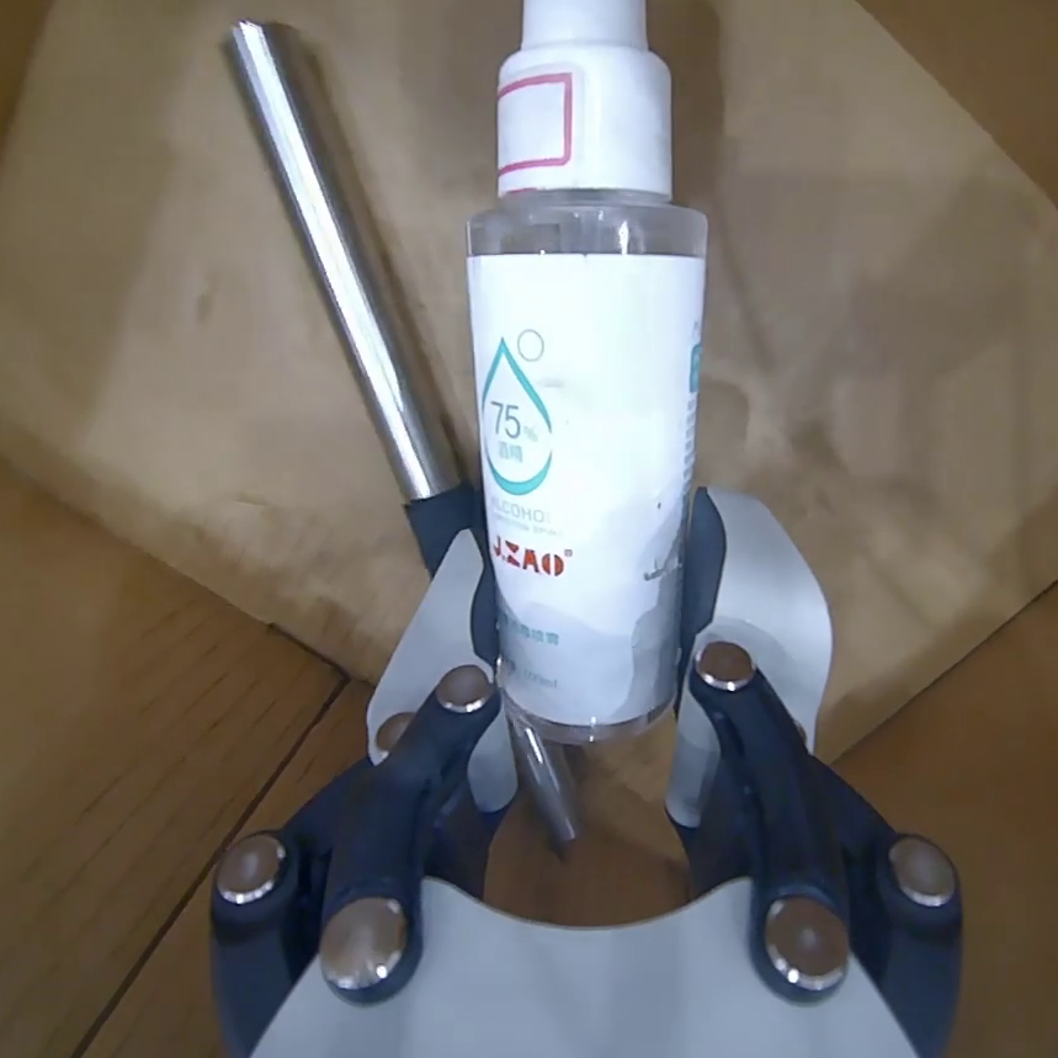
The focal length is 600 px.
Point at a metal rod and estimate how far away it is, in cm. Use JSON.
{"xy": [336, 264], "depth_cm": 13.3}
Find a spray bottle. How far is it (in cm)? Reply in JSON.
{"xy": [580, 350], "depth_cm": 8.4}
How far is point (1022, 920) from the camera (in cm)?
12.5
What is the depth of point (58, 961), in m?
0.108
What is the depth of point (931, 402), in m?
0.150
